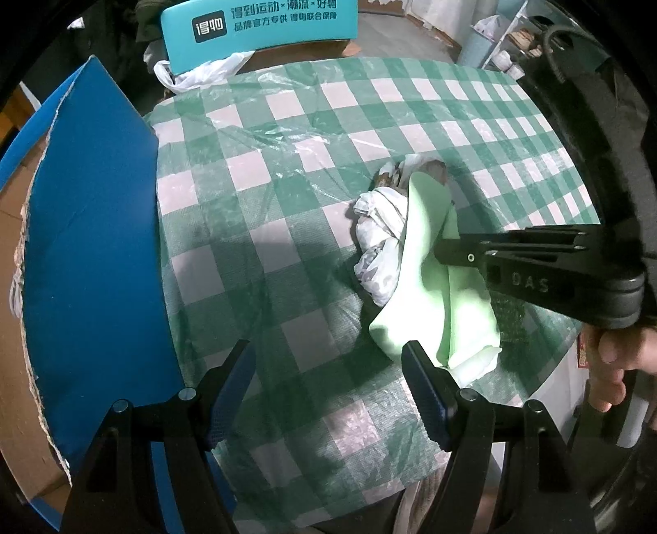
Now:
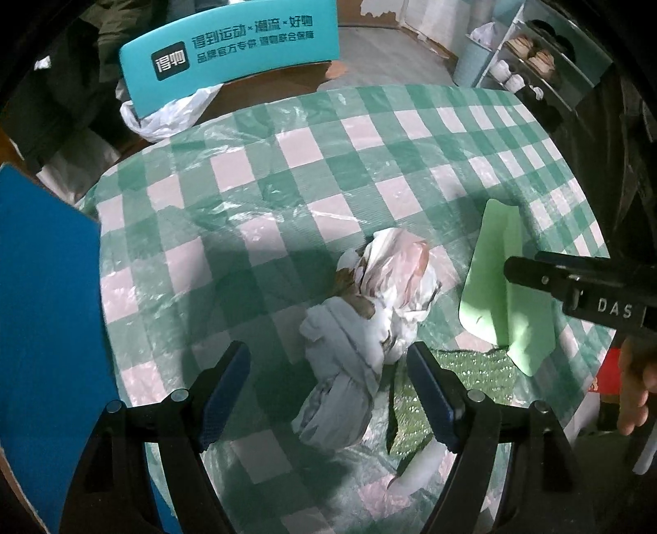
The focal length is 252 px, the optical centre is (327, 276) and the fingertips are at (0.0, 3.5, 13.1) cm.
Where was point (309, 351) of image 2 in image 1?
[360, 227]
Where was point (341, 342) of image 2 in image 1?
[390, 211]
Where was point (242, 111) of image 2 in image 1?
[291, 65]
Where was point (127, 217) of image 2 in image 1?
[187, 134]
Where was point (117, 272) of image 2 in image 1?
[177, 174]
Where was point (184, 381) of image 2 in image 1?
[240, 261]
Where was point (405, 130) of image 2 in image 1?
[419, 92]
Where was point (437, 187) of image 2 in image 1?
[447, 136]
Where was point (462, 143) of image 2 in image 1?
[465, 107]
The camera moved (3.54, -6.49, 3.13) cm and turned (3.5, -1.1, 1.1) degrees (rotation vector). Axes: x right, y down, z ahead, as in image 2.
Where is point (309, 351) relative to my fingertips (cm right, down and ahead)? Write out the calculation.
In image 1: (360, 227)
Lens distortion: small
Corrected for the turn = (360, 227) rotated by (-3.5, 1.1, -1.1) degrees = (364, 242)
Parallax in y = 242 − 351 = -109 px
Pixels from centre = 242 − 276 = -34 px
Depth = (focal length × move down − pixels from centre × move ahead) / parallax = (252 × (-6.49) − (-34) × 3.13) / (-109) = (-1635.48 − (-106.42)) / (-109) = -1529.06 / (-109) = 14.0 cm
Right of the camera = (x − centre x) × depth / focal length = (309 − 327) × 14.0 / 252 = -1.0 cm
Down from the camera = (y − centre y) × depth / focal length = (351 − 276) × 14.0 / 252 = 4.2 cm
From the fingertips = (right, down, depth) − fingertips = (-1.0, 4.2, 14.0) − (0.0, 3.5, 13.1) = (-1.0, 0.7, 0.9) cm
Is that point where the fingertips would close? maybe
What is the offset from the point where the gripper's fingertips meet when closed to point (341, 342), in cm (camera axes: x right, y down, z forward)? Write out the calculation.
In image 1: (390, 211)
Lens distortion: small
Corrected for the turn = (390, 211) rotated by (-3.5, 1.1, -1.1) degrees = (393, 226)
Parallax in y = 226 − 342 = -116 px
Pixels from centre = 226 − 276 = -50 px
Depth = (focal length × move down − pixels from centre × move ahead) / parallax = (252 × (-6.49) − (-50) × 3.13) / (-116) = (-1635.48 − (-156.5)) / (-116) = -1478.98 / (-116) = 12.7 cm
Right of the camera = (x − centre x) × depth / focal length = (341 − 327) × 12.7 / 252 = 0.7 cm
Down from the camera = (y − centre y) × depth / focal length = (342 − 276) × 12.7 / 252 = 3.3 cm
From the fingertips = (right, down, depth) − fingertips = (0.7, 3.3, 12.7) − (0.0, 3.5, 13.1) = (0.7, -0.2, -0.4) cm
Is that point where the fingertips would close? yes
